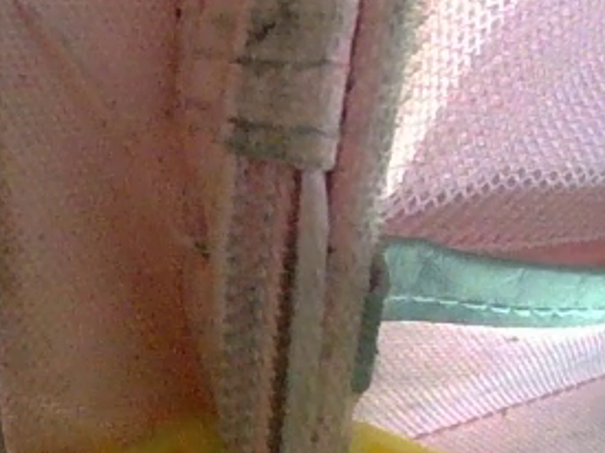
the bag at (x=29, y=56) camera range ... 9cm
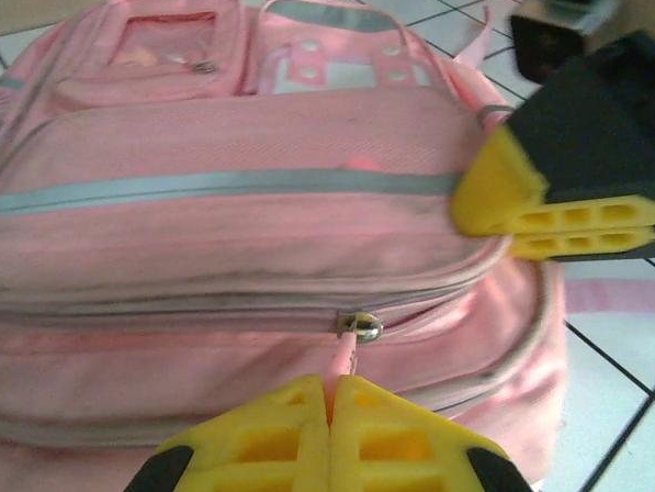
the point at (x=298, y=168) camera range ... 18cm
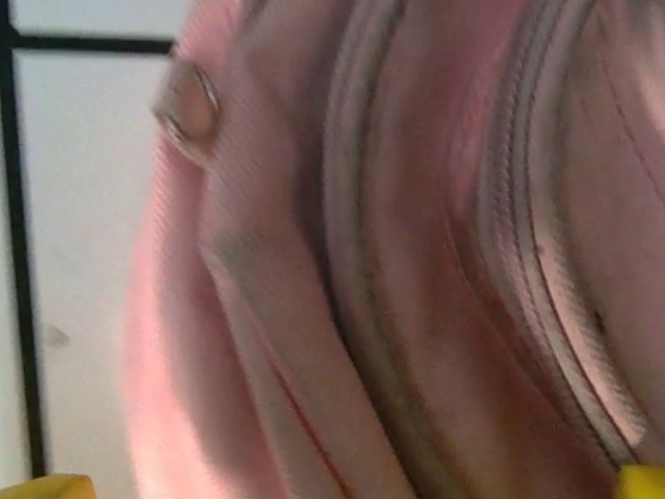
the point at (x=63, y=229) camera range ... 12cm
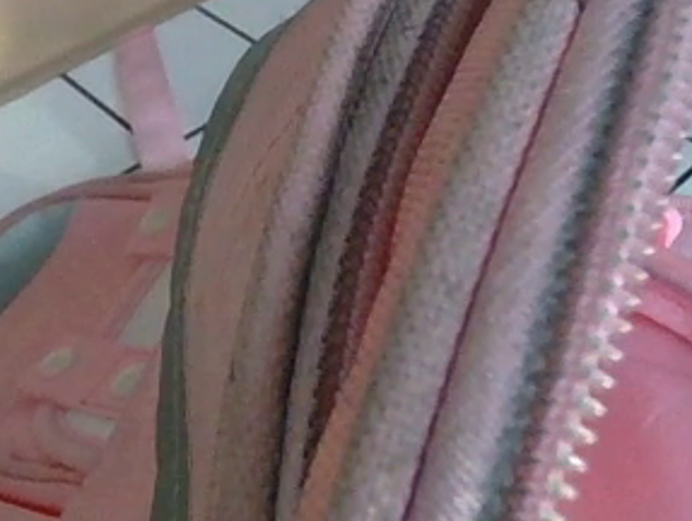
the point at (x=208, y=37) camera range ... 57cm
